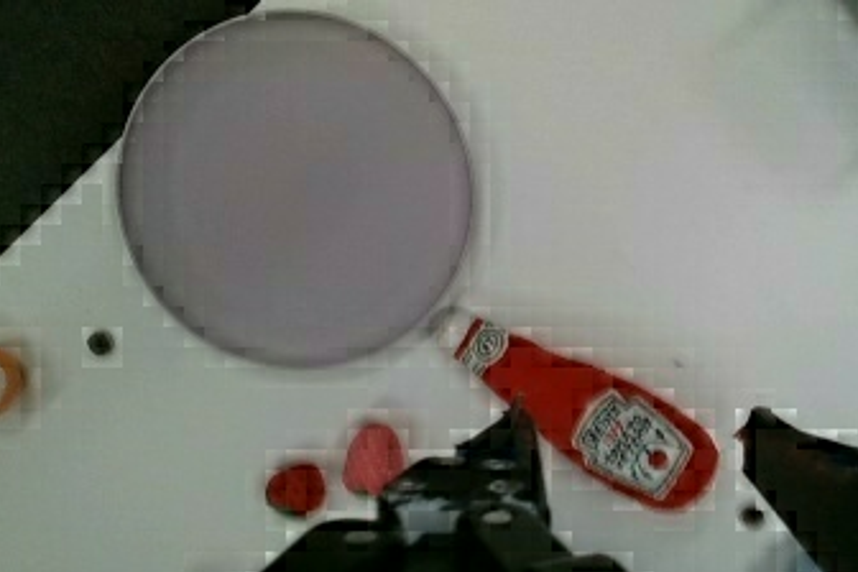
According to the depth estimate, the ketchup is 20.0 inches from the camera.
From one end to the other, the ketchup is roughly 8.1 inches.
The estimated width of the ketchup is 2.2 inches.
